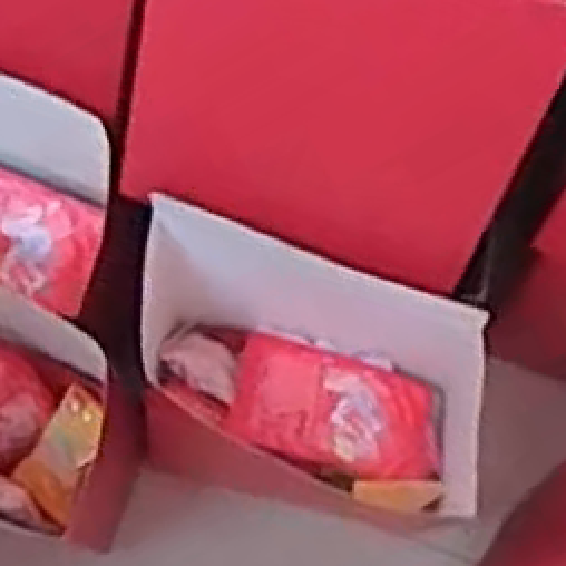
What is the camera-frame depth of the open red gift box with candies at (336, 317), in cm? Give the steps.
Edge pixels: (142, 360), (485, 360)
Physical size across the line of sight: about 16.5 cm
Size in the image = 485 - 142 = 343 px
Focal length: about 1320 px
Distance = focal length * physical size / size in the image = 1320 * 16.5 / 343 = 63.5 cm
